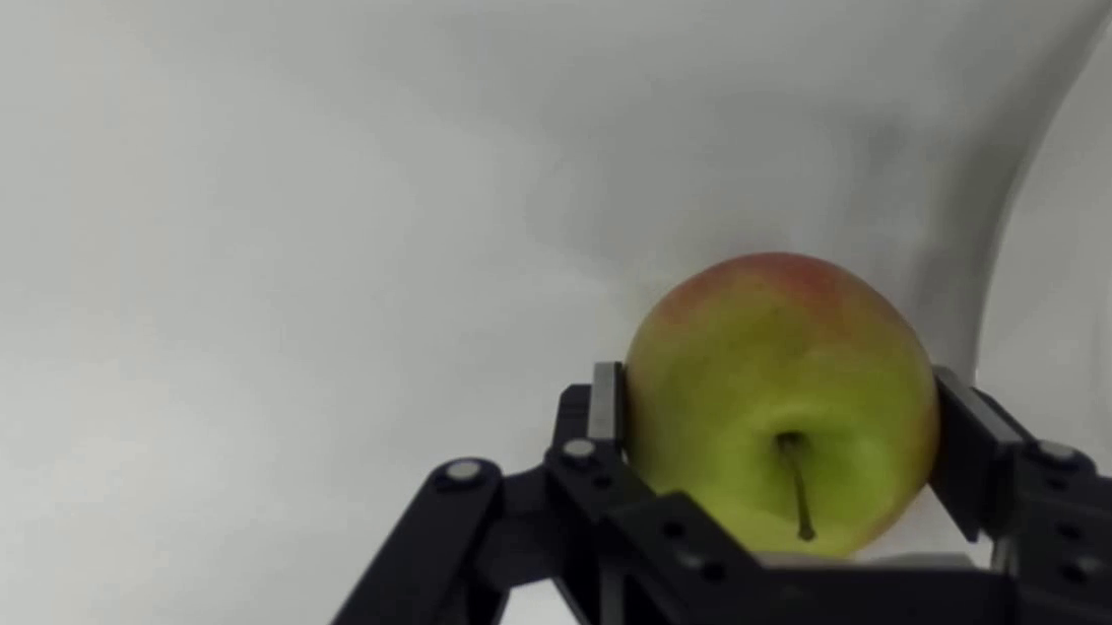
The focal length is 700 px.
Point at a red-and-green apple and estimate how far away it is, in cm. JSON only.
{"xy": [777, 356], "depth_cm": 13.5}
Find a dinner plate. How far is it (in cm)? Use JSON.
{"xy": [1055, 306], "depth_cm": 18.4}
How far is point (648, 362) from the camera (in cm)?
14.8
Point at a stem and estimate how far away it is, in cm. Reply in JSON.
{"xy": [799, 489], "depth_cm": 13.9}
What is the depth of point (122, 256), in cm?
17.3
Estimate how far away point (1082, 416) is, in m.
0.198
